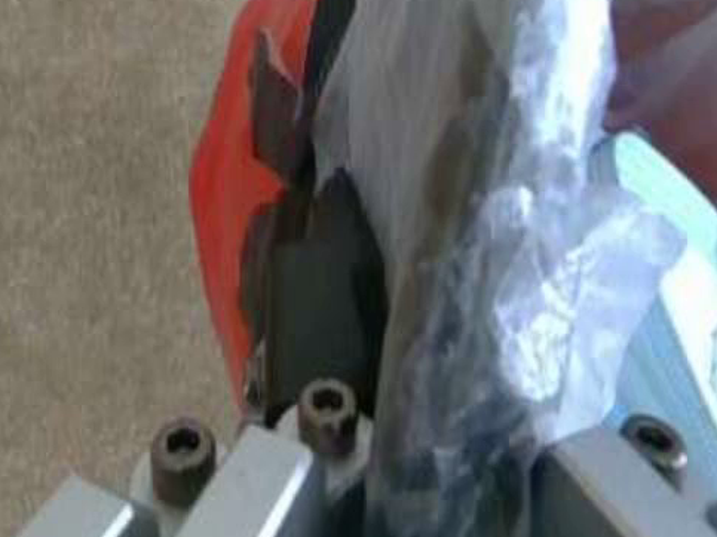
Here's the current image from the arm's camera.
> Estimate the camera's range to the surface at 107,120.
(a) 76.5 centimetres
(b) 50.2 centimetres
(b) 50.2 centimetres
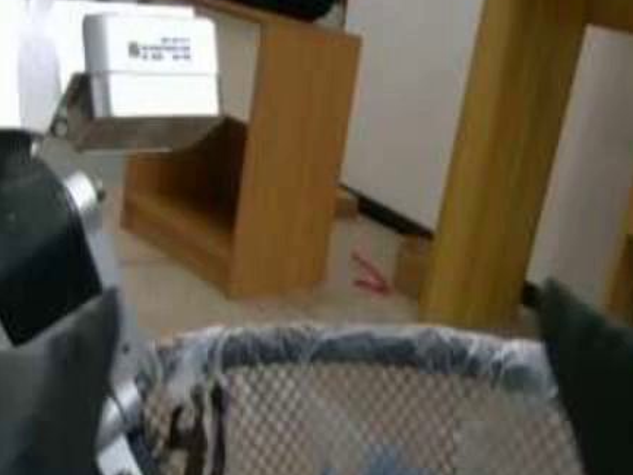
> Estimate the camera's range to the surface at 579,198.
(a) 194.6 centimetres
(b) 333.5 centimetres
(a) 194.6 centimetres
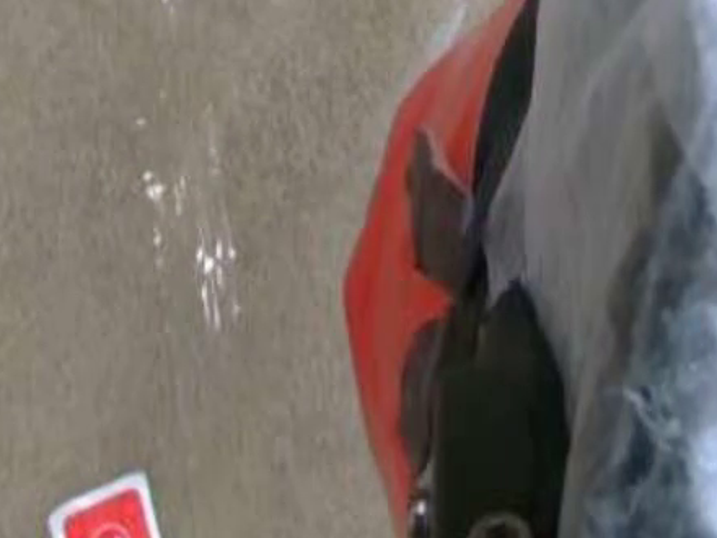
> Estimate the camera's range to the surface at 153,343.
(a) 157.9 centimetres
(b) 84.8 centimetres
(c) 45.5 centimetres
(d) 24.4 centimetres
(c) 45.5 centimetres
